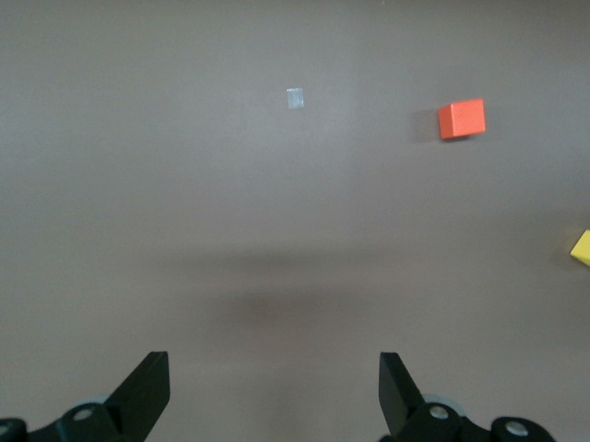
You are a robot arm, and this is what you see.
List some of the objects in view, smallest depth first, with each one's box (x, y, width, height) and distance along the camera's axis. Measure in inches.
1. orange cube: [438, 99, 48, 41]; 20.7 in
2. clear tape piece: [287, 88, 17, 22]; 22.0 in

